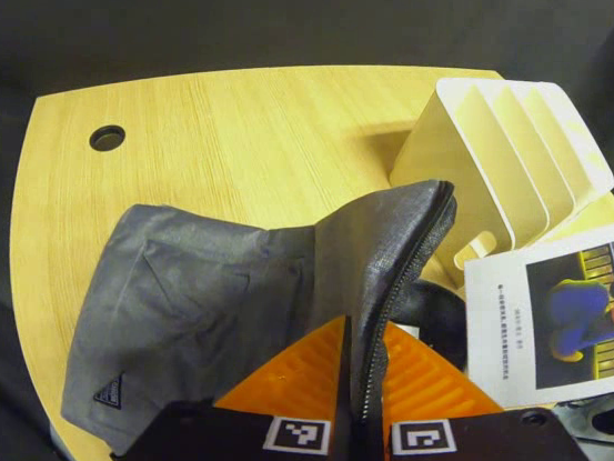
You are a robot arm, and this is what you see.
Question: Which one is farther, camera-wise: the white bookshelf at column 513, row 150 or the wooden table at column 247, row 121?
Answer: wooden table

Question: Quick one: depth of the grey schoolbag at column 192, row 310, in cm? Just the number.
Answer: 34.5

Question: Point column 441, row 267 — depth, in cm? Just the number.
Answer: 46.7

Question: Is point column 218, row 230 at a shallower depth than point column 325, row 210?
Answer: yes

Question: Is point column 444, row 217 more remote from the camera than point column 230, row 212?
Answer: no

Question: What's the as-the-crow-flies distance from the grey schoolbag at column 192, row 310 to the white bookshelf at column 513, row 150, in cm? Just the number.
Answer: 43.5

